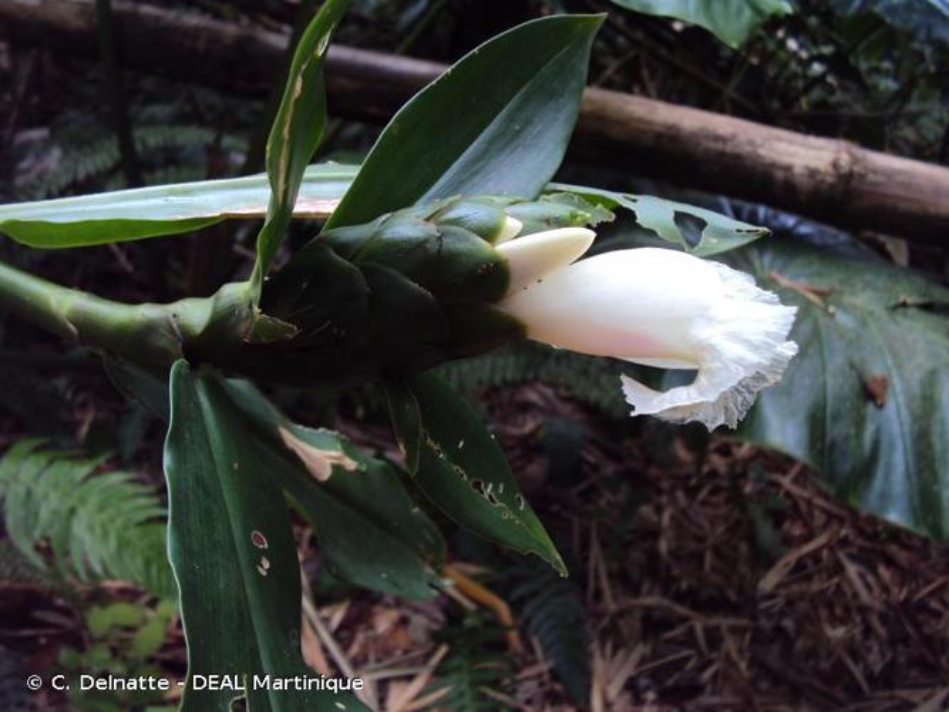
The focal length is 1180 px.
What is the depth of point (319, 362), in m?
0.267
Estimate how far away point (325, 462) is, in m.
0.317
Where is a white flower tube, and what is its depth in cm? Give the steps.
Location: (658, 325)
Edge pixels: (498, 248), (786, 365)
Apparent span = √((786 - 498)² + (365 - 248)²) = 311 px
Actual span ≈ 6.5 cm
Depth = focal length · actual span / apparent span = 1180 · 6.5 / 311 = 24.7 cm
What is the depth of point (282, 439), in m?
0.317
